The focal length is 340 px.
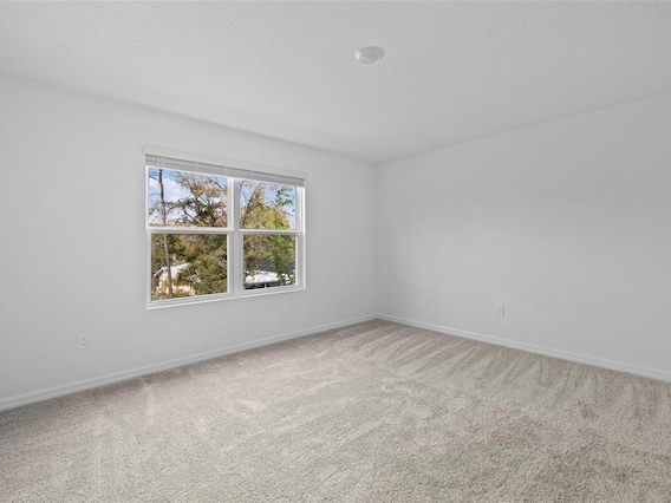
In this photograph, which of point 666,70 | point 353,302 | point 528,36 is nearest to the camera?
point 528,36

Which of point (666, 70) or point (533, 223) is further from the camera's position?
point (533, 223)

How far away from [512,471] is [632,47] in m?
2.67

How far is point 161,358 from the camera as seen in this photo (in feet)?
10.5

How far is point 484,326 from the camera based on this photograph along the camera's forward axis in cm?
402

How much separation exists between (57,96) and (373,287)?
4.15 m

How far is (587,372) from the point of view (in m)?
3.03

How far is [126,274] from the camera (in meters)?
3.02

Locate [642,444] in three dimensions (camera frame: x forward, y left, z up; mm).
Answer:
(1955, -1788, -1126)

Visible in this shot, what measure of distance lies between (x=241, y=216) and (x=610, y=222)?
3.69 metres

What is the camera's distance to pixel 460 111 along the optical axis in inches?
126

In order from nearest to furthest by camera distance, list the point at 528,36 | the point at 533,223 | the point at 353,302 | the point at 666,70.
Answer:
the point at 528,36, the point at 666,70, the point at 533,223, the point at 353,302

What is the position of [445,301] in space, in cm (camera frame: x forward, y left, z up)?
(439, -144, -65)

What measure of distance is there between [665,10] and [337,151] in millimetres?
3283

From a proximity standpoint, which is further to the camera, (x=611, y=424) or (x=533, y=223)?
(x=533, y=223)

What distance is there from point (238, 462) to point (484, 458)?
1347 mm

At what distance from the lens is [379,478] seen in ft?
5.61

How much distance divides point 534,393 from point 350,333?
2204 mm

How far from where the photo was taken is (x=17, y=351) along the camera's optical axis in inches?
99.9

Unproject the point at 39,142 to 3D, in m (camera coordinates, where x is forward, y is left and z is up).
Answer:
(2.62, 2.25, 0.83)

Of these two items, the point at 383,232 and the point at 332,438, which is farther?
the point at 383,232

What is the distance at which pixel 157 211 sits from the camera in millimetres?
3275

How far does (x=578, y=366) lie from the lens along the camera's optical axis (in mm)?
3176
